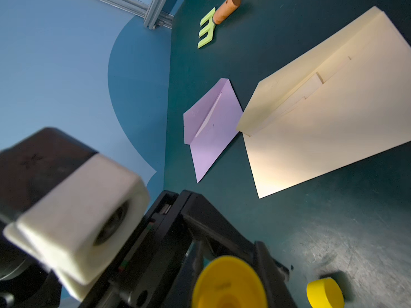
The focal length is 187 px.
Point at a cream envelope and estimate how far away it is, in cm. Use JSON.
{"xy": [346, 121], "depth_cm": 19.8}
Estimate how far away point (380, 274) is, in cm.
16.9
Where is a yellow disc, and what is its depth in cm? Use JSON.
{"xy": [230, 292], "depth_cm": 7.3}
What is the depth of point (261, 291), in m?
0.070
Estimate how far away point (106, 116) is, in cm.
62.5
